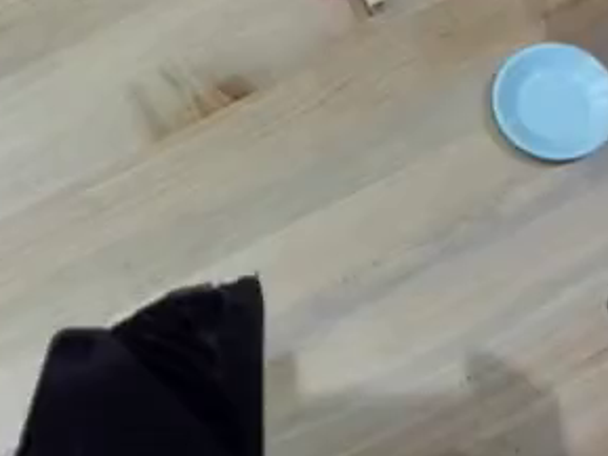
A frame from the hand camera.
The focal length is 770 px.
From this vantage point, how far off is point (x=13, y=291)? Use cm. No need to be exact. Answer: It's 48 cm away.
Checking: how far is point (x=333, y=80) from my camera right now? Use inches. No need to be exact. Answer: Looks like 20 in.
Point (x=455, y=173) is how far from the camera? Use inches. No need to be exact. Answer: 20 in, roughly.
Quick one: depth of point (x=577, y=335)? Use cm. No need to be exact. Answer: Roughly 47 cm.
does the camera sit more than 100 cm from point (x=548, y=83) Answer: no
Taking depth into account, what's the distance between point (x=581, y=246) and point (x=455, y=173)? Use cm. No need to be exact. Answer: roughly 9 cm
